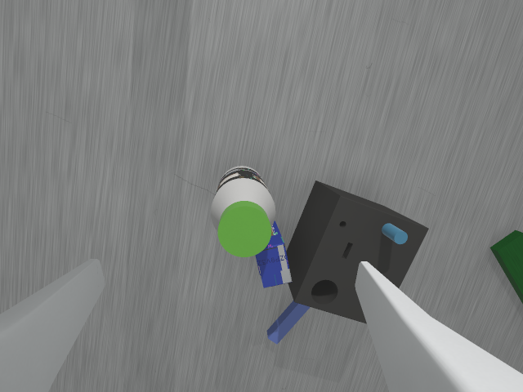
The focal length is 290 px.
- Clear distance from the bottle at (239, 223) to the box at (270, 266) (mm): 18 mm
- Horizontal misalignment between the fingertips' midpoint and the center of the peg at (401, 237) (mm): 123 mm
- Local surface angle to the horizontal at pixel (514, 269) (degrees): 1 degree
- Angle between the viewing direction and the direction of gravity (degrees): 13 degrees
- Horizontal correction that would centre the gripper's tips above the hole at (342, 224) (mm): 86 mm
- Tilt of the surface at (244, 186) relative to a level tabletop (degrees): 70 degrees
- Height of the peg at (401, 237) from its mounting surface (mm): 19 mm
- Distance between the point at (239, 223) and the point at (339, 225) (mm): 98 mm
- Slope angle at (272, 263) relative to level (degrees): 0 degrees
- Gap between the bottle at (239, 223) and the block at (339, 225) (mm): 44 mm
